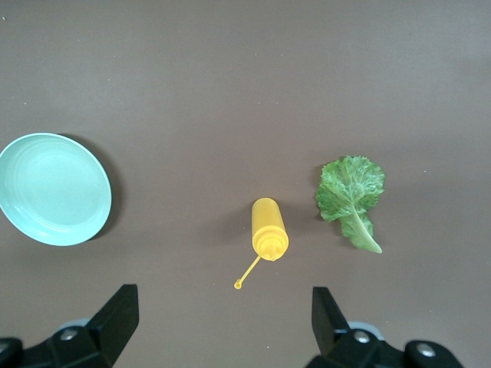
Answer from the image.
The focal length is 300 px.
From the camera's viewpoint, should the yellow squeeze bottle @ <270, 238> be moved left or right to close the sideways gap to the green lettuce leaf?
right
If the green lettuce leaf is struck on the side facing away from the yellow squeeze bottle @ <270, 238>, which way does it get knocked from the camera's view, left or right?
left
